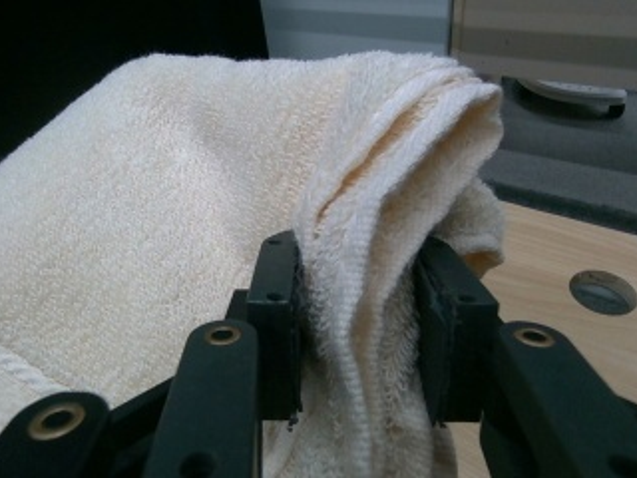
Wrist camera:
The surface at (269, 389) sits 7.4 centimetres from the camera.
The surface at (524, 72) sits 125.3 centimetres from the camera.
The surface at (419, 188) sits 8.1 centimetres from the camera.
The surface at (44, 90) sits 105.6 centimetres from the camera.
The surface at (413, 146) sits 7.9 centimetres from the camera.
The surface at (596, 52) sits 113.4 centimetres from the camera.
